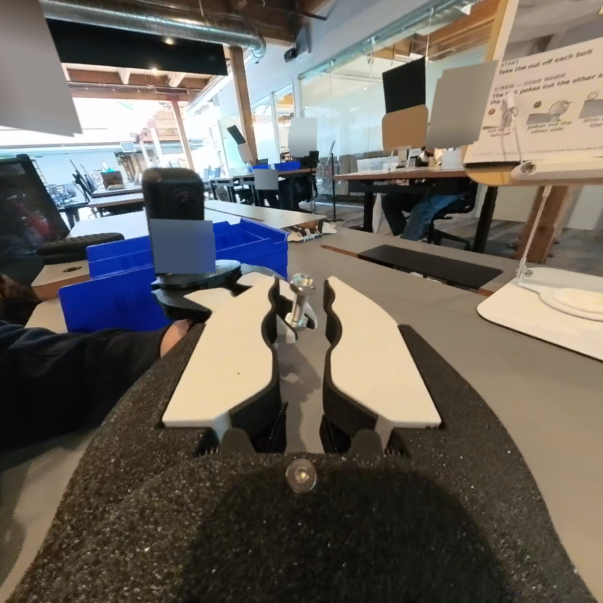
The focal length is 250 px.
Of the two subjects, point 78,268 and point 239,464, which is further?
point 78,268

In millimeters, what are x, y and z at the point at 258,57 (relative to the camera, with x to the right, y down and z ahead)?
(-765, -4356, 4513)

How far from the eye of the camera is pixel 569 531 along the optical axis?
141 mm

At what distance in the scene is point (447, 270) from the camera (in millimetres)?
456

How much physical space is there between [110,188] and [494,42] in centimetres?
456.6

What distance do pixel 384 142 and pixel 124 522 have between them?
2.289 m

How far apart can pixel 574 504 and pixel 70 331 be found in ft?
1.473

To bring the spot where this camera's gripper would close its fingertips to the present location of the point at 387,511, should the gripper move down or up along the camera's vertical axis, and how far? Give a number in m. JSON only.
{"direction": "down", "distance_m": 0.047}

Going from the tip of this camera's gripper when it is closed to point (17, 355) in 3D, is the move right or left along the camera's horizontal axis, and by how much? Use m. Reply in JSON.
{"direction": "left", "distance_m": 0.242}

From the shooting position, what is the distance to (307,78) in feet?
16.328

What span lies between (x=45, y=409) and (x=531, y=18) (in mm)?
616

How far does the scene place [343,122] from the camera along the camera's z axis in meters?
4.786

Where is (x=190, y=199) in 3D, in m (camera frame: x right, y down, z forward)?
(-0.092, -0.084, 0.209)

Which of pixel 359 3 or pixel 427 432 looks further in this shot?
pixel 359 3

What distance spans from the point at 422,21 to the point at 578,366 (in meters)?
5.062

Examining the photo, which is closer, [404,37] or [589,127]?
[589,127]

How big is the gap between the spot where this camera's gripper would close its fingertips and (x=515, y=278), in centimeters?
39.7

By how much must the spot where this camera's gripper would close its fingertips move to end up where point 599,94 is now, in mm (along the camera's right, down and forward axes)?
(295, -194, 108)

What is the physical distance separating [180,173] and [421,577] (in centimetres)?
24.3

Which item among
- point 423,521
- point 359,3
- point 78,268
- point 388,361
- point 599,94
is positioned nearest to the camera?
point 423,521

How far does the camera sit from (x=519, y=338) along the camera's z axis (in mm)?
282

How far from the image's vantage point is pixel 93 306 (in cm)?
28.4

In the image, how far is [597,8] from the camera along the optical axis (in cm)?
24.5

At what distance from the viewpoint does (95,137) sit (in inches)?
195.63

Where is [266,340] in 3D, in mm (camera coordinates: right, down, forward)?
(-12, 14, 89)

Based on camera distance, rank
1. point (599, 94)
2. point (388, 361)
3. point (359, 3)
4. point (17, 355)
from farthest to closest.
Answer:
point (359, 3)
point (599, 94)
point (17, 355)
point (388, 361)

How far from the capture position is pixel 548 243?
6.146 feet
